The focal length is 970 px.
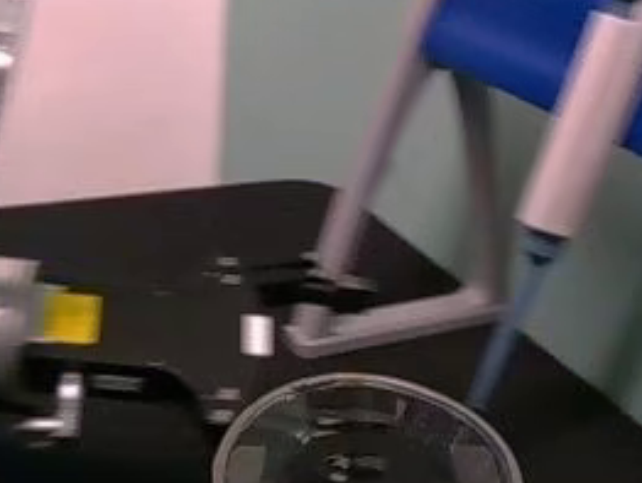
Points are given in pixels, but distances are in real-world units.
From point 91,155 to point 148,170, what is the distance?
2.87 inches

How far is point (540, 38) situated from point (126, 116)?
2.356 feet

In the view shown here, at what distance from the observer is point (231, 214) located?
0.821 meters

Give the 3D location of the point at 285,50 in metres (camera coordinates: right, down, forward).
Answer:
(-0.037, -0.198, 0.988)

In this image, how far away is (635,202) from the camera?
589 mm

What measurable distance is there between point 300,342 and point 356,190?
4.20 inches

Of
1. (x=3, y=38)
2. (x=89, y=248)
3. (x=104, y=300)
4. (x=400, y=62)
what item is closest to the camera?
(x=3, y=38)

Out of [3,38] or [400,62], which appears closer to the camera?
[3,38]

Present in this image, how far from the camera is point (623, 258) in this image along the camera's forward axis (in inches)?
23.83

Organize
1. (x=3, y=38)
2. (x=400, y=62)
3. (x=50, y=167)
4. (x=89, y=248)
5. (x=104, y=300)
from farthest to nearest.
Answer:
(x=50, y=167)
(x=89, y=248)
(x=400, y=62)
(x=104, y=300)
(x=3, y=38)

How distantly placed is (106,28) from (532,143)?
1.911ft

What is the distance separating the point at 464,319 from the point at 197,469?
247 millimetres

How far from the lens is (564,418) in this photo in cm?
60.1

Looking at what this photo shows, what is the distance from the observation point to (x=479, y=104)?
24.29 inches

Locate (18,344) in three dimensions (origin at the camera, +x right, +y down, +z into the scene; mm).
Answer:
(-117, 40, 375)

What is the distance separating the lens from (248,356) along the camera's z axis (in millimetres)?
399

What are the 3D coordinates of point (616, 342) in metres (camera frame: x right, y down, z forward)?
(0.187, 0.063, 0.618)

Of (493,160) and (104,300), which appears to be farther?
(493,160)

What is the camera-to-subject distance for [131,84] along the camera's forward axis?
3.631 ft

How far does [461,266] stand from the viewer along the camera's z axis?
76.2 cm

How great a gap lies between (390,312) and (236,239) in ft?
0.549

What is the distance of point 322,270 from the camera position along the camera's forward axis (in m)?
0.444

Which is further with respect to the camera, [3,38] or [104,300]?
[104,300]
